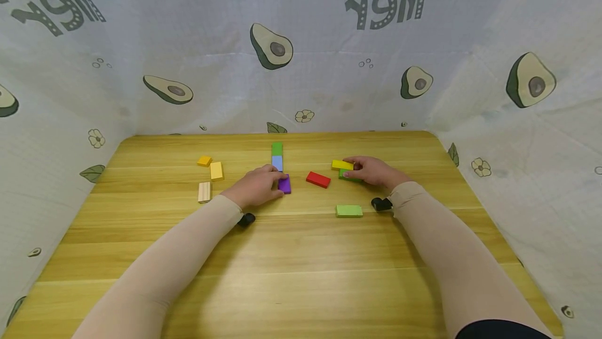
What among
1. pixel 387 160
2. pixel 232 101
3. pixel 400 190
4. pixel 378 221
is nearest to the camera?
pixel 400 190

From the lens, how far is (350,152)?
65.7 centimetres

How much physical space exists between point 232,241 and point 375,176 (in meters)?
0.366

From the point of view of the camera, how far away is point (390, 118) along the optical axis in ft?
2.201

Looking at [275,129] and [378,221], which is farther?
[275,129]

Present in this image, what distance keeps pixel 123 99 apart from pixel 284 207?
505 mm

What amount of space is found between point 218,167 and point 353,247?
40.8 centimetres

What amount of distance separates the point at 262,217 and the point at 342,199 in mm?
206

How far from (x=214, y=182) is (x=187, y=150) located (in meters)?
0.154

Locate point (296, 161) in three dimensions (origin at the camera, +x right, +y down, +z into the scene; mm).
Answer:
(13, -25, 634)

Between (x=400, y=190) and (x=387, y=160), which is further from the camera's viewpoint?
(x=387, y=160)

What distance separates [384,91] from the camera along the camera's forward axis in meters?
0.580

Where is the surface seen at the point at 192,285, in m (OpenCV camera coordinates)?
(-0.198, 0.259, 0.440)

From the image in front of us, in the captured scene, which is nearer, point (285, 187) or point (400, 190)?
point (400, 190)

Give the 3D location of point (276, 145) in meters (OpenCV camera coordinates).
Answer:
(-0.045, -0.077, 0.654)

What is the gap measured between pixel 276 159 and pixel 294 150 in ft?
0.233

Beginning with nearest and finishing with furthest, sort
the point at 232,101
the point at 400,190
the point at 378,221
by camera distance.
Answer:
the point at 400,190
the point at 378,221
the point at 232,101

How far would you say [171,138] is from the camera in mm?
682

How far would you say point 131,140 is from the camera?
2.171 ft

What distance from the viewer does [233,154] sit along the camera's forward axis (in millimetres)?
646

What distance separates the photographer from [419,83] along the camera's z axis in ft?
1.858

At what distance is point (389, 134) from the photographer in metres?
0.702

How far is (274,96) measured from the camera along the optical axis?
1.916 ft
